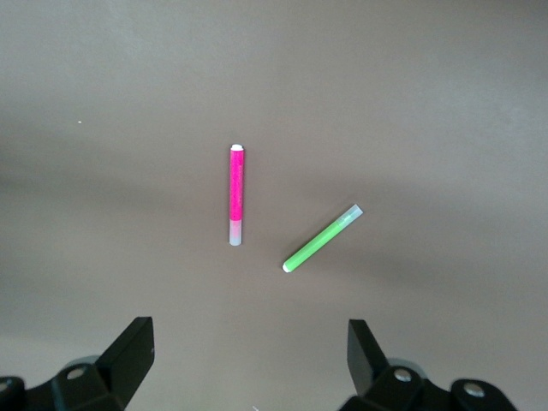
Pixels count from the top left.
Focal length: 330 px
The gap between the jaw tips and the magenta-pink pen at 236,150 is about 27.5 centimeters.
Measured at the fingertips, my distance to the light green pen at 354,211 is 29.8 centimeters.
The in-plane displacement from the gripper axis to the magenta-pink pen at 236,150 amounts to 3.5 centimeters to the left and 10.0 centimeters up.
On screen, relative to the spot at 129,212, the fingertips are lower.
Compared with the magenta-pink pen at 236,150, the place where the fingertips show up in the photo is lower.
